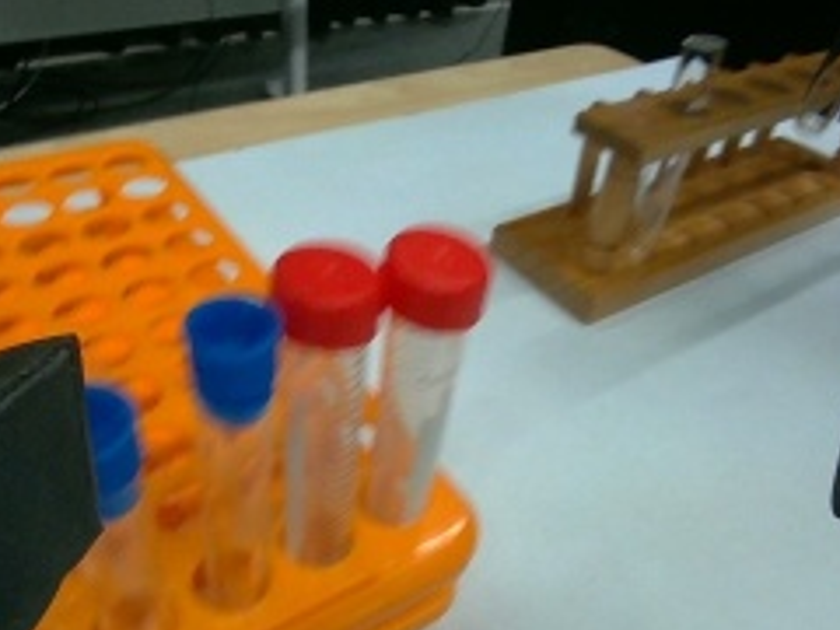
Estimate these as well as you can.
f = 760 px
**Give the depth of the blue cap near (236, 327) relative to the camera. Answer in inches. No need to be exact.**
5

**Using depth, how far is the orange rack near (8, 253) from the blue cap near (236, 327), in inches? No need to be exact.**
7

